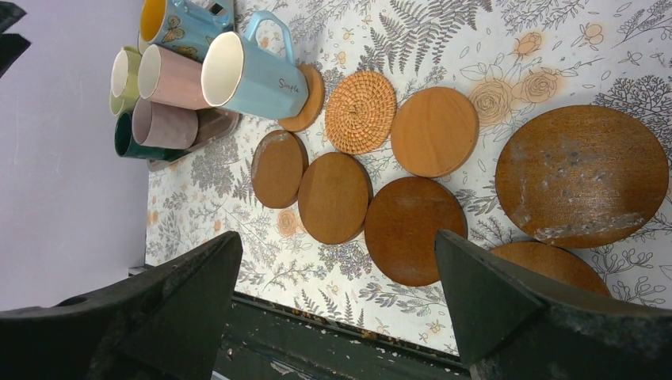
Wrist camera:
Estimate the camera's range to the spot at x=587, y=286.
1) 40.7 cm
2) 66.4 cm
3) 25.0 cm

3)

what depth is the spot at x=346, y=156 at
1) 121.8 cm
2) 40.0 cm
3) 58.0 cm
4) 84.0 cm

2)

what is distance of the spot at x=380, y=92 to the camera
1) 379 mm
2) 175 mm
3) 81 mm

1)

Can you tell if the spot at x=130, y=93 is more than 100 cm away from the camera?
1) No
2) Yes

1)

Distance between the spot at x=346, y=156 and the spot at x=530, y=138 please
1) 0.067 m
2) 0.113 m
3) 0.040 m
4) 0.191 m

4)

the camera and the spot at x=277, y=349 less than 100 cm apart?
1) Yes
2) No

1)

